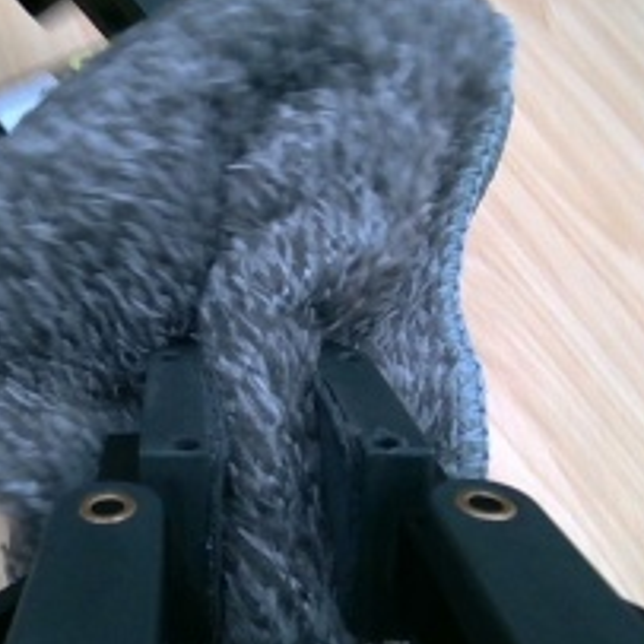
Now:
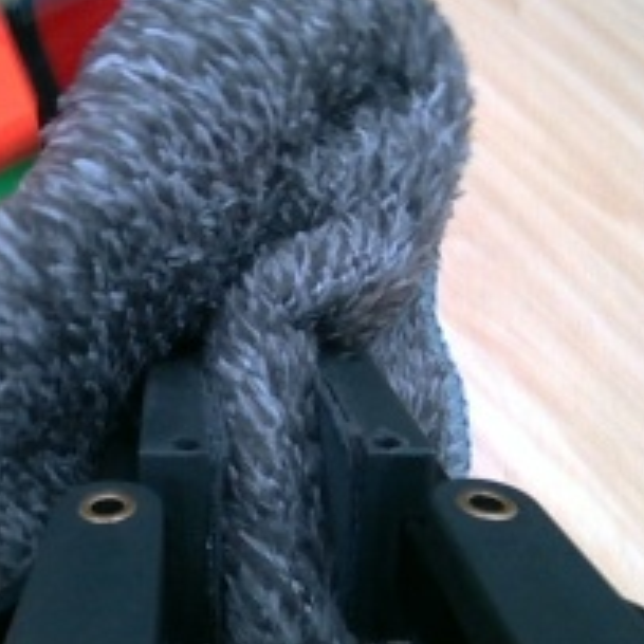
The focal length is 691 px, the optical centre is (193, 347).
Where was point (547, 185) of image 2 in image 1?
[559, 210]
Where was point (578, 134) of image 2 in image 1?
[593, 161]
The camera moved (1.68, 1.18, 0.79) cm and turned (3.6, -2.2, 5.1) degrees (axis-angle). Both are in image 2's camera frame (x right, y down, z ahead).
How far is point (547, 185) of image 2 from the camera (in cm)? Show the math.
In image 1: (559, 210)
Lens distortion: small
With the camera's turn undone = (559, 210) rotated by (-3.6, 2.2, -5.1) degrees = (577, 219)
Parallax in y = 219 - 185 = 34 px
Pixels from centre = 219 - 347 = -128 px
Depth = (focal length · move down - pixels from centre · move ahead) / parallax = (691 · 1.18 - (-128) · 0.79) / 34 = (815.38 - (-101.12)) / 34 = 916.5 / 34 = 27.0 cm
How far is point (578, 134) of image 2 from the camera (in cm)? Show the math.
In image 1: (593, 161)
Lens distortion: small
With the camera's turn undone = (593, 161) rotated by (-3.6, 2.2, -5.1) degrees = (606, 167)
Parallax in y = 167 - 134 = 33 px
Pixels from centre = 167 - 347 = -180 px
Depth = (focal length · move down - pixels from centre · move ahead) / parallax = (691 · 1.18 - (-180) · 0.79) / 33 = (815.38 - (-142.2)) / 33 = 957.58 / 33 = 29.0 cm
